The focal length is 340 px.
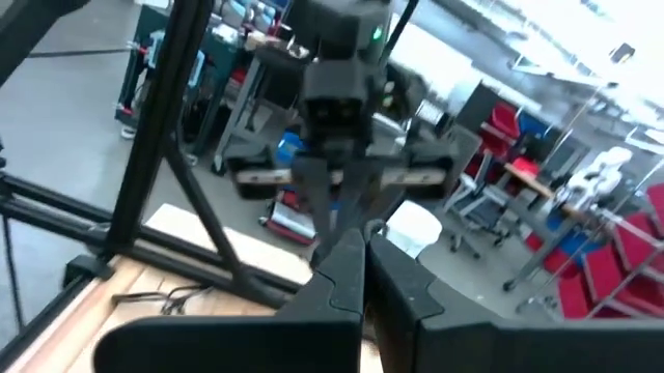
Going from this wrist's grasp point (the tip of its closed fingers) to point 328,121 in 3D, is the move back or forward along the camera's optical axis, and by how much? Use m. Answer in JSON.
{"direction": "forward", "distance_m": 0.149}

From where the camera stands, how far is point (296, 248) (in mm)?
2177

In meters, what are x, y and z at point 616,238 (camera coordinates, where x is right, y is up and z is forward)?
(2.197, -0.391, 2.584)

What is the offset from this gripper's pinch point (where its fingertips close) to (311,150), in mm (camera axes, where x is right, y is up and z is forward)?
(-28, 48, 156)

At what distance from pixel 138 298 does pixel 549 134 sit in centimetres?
505.6

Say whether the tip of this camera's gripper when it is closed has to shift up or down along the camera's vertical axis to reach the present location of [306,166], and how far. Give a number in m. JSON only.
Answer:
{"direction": "up", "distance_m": 0.035}

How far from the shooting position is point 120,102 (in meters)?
2.226

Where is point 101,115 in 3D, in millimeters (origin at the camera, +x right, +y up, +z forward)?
(-1670, 525, 2395)

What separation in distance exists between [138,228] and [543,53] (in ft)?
17.044

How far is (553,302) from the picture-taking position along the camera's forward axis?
2971mm

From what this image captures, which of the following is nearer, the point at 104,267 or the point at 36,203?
the point at 104,267

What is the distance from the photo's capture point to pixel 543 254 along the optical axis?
10.169ft

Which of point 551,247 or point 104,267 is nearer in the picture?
point 104,267

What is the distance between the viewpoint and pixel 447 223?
3.846 meters

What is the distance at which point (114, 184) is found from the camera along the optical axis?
6.087ft

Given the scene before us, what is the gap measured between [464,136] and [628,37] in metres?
3.011

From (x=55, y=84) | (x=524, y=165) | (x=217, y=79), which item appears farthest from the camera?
(x=524, y=165)

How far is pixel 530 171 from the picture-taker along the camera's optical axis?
3906 millimetres

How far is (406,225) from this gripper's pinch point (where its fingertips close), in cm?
168.5

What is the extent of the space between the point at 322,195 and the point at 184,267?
43.7 centimetres

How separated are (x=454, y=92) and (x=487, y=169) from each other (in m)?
1.646

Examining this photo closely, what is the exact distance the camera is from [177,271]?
0.572 metres

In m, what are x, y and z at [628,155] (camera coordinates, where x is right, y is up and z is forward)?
(2.464, 0.273, 2.787)

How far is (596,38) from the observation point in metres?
4.130

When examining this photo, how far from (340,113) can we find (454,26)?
4967 millimetres

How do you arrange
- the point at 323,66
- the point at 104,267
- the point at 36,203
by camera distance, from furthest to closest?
the point at 36,203, the point at 104,267, the point at 323,66
